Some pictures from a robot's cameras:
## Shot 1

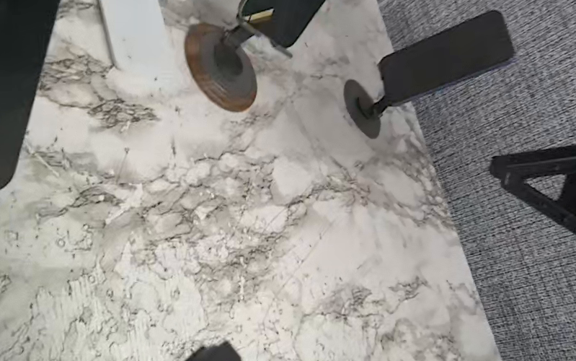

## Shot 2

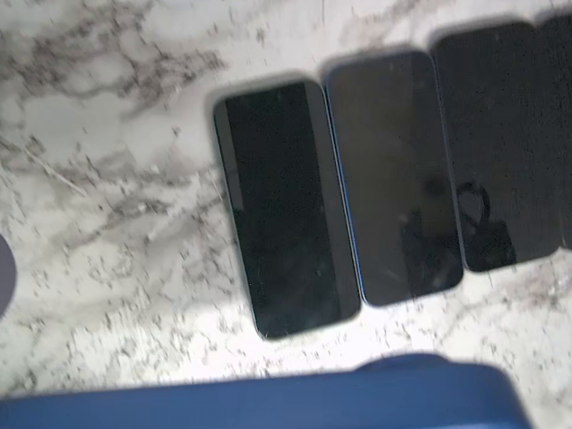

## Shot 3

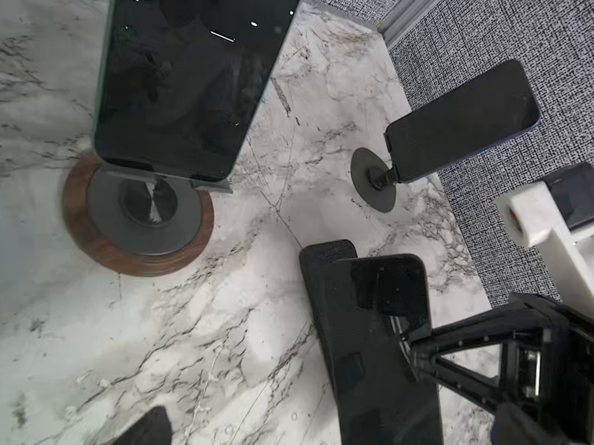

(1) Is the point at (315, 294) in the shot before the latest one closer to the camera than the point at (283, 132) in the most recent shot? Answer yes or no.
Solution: Yes.
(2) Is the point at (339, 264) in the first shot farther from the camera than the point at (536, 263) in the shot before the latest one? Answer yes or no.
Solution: Yes.
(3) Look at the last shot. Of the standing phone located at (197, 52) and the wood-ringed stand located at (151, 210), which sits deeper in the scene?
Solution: The wood-ringed stand.
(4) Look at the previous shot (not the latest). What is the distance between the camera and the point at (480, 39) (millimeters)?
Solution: 269 millimetres.
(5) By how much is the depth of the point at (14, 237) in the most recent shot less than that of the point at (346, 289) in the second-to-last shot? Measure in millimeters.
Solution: 57 millimetres.
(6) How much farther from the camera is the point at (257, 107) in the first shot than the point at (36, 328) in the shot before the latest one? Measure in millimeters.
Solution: 301 millimetres.
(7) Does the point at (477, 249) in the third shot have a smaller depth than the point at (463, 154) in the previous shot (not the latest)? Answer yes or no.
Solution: No.
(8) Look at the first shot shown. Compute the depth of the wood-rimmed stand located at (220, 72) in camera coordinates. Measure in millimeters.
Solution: 484 millimetres.
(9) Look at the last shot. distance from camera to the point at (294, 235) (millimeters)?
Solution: 318 millimetres.
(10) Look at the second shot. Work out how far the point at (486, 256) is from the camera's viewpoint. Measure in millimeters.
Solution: 278 millimetres.
